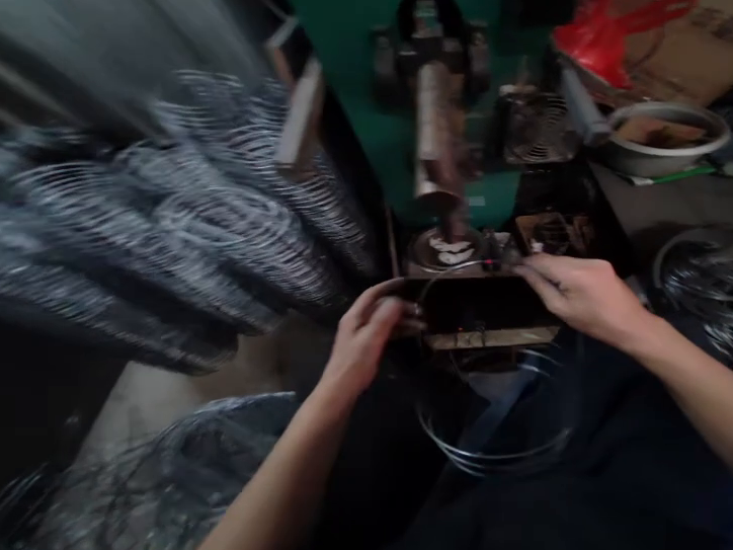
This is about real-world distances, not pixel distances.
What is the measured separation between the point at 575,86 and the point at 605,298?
362 mm

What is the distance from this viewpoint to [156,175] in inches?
28.97

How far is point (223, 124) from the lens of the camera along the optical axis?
74.0 cm

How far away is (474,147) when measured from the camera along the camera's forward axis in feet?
1.880

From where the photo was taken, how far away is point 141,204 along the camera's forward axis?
73.2 centimetres

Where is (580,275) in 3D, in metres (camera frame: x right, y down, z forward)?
(0.166, 0.004, 0.218)

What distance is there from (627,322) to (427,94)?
378mm

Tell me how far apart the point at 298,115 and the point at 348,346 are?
0.394m

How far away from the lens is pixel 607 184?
0.668 metres

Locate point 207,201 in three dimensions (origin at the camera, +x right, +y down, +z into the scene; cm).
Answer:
(-27.8, -18.7, 69.8)

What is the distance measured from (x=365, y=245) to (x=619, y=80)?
73.9 cm

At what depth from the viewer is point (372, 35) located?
0.403 meters

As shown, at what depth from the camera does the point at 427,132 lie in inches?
11.51

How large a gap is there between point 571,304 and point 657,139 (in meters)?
0.791

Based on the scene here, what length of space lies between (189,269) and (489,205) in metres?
0.729

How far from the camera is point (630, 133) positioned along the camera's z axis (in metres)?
0.601

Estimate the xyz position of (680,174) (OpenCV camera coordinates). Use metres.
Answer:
(0.807, -0.339, 0.593)

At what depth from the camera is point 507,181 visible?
71.5cm
